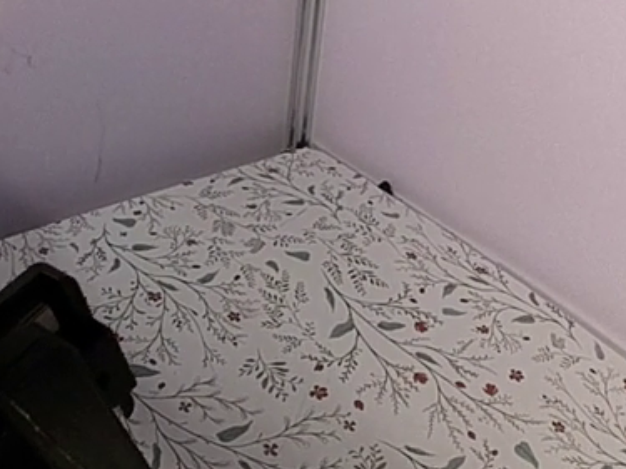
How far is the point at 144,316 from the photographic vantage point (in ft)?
1.868

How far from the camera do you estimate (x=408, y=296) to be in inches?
25.57

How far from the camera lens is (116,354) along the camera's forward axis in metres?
0.153

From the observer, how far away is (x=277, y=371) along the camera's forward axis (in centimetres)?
53.3

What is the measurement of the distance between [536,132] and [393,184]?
26.3cm

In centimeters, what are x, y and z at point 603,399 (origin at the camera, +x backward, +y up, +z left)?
(-54.1, -17.4, -31.4)

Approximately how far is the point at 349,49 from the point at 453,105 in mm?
200

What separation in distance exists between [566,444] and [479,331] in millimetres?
166

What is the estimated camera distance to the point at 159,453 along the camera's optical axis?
1.441 ft

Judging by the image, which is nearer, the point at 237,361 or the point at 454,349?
the point at 237,361

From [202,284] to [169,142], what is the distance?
291 millimetres

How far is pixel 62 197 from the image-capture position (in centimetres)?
74.0

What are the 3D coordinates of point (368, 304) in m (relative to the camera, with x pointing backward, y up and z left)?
(-0.631, -0.078, -0.062)

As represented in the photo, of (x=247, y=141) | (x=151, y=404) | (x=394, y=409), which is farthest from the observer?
(x=247, y=141)

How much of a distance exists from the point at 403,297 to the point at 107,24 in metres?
0.498

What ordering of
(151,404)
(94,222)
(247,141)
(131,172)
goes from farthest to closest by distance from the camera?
(247,141)
(131,172)
(94,222)
(151,404)

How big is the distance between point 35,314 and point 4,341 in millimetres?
15

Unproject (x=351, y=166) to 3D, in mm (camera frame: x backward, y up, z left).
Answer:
(-911, 109, -62)

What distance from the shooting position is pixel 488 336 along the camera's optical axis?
1.997ft

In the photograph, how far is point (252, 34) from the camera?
0.819m

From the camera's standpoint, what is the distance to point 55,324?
0.138 metres

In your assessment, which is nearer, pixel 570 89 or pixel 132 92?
pixel 570 89

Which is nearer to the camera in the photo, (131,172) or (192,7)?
(192,7)
